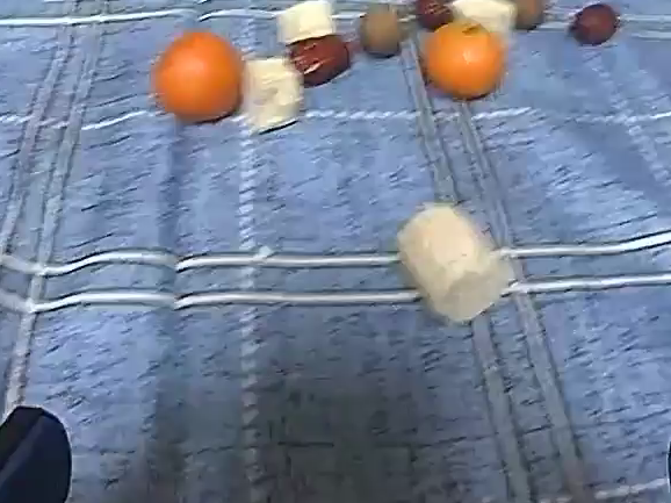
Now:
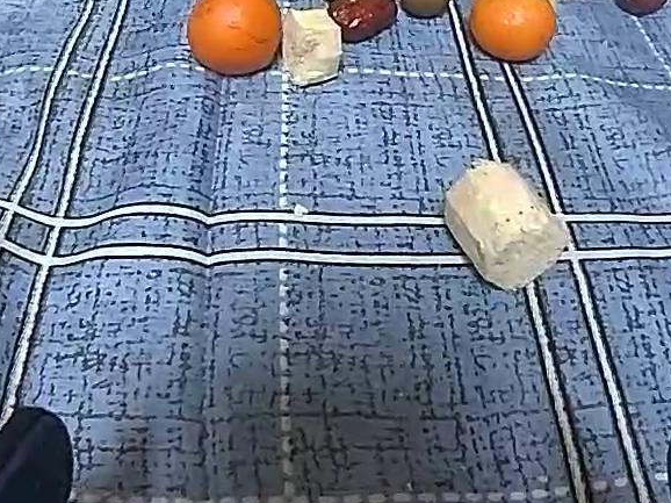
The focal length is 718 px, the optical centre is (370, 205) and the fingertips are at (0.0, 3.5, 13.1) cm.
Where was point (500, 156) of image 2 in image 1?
[453, 193]
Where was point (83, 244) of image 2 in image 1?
[63, 290]
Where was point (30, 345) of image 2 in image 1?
[19, 386]
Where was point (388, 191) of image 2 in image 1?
[345, 231]
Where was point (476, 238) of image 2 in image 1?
[425, 277]
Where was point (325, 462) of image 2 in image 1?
[288, 489]
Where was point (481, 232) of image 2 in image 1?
[429, 272]
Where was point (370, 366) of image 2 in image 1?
[329, 399]
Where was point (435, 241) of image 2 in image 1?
[389, 279]
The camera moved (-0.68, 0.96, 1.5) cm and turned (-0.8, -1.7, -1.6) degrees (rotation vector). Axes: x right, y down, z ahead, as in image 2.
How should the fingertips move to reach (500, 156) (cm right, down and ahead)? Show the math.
Same point in image 1: (453, 193)
Lens distortion: small
Without the rotation = (453, 193) rotated by (0.8, 1.7, 1.6) degrees = (475, 186)
Shift in y = 186 - 156 = 30 px
Pixels from centre = 186 - 205 = -19 px
Depth = (focal length * move down - pixels from centre * move ahead) / shift = (718 * 0.96 - (-19) * 1.5) / 30 = (689.28 - (-28.5)) / 30 = 717.78 / 30 = 23.9 cm
Right of the camera = (x - centre x) * depth / focal length = (500 - 370) * 23.9 / 718 = 4.3 cm
Down from the camera = (y - centre y) * depth / focal length = (156 - 205) * 23.9 / 718 = -1.6 cm
From the fingertips = (right, down, depth) - fingertips = (4.3, -1.6, 23.9) - (0.0, 3.5, 13.1) = (4.3, -5.1, 10.8) cm
Would the fingertips close on that exact spot? no
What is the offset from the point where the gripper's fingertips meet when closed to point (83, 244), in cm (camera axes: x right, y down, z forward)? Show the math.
Same point in image 1: (63, 290)
Lens distortion: too large to triangulate
Depth by eye ≈ 19.2 cm
Right of the camera ≈ -8.2 cm
Down from the camera ≈ 1.1 cm
From the fingertips = (right, down, depth) - fingertips = (-8.2, 1.1, 19.2) - (0.0, 3.5, 13.1) = (-8.2, -2.4, 6.1) cm
Would the fingertips close on that exact spot? no
